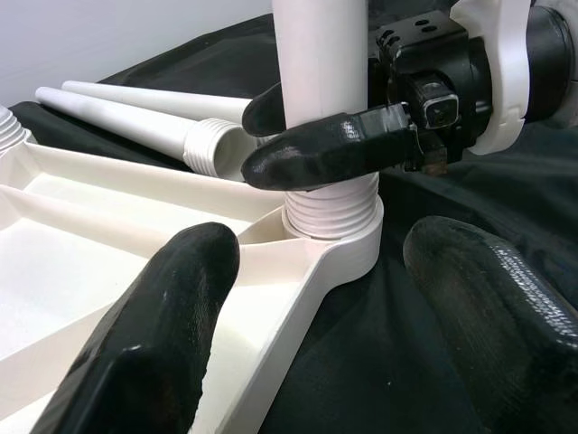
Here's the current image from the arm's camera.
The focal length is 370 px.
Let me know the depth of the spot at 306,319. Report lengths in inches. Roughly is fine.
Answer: 7 inches.
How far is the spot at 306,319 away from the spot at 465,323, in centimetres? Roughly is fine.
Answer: 11 centimetres.
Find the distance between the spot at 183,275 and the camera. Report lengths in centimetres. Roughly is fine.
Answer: 7 centimetres.
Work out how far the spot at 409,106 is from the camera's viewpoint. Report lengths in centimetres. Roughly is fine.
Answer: 14 centimetres.
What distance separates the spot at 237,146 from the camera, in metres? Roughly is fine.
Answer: 0.27 metres.
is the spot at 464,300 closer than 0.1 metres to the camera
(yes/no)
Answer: Yes.
